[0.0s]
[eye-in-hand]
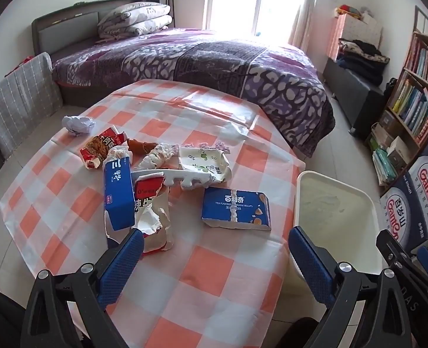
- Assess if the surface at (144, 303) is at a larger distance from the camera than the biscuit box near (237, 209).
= No.
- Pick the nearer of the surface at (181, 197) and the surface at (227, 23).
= surface at (181, 197)
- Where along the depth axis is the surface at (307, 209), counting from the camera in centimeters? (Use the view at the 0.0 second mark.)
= 41
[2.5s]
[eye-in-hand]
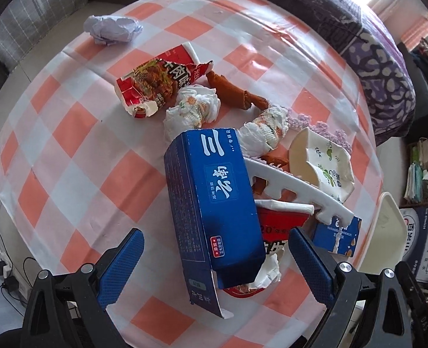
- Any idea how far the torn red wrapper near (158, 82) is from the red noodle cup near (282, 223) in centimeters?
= 16
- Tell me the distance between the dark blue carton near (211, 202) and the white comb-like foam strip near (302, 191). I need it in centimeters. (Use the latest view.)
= 8
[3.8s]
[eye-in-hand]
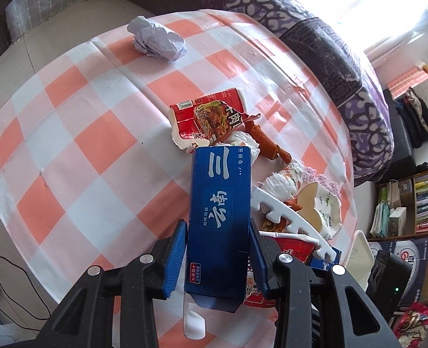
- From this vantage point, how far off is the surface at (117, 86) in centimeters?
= 19
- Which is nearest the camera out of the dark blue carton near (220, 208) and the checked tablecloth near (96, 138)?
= dark blue carton
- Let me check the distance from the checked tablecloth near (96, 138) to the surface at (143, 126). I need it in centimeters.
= 6
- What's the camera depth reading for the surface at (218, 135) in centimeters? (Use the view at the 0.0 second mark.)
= 38
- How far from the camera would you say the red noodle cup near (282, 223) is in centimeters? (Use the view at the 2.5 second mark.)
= 13
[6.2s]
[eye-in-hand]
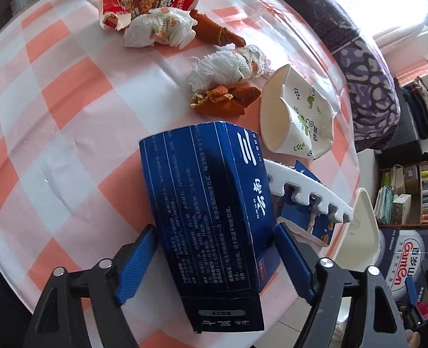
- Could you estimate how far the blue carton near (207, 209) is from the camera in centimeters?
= 9
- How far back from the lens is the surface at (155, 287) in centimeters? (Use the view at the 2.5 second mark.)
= 15
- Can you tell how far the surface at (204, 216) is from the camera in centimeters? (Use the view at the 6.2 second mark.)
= 9
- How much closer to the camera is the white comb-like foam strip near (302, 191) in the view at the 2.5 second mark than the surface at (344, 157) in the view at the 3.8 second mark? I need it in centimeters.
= 19
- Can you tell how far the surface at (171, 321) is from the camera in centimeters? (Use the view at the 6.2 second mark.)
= 11
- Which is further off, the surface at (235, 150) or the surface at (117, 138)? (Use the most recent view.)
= surface at (117, 138)
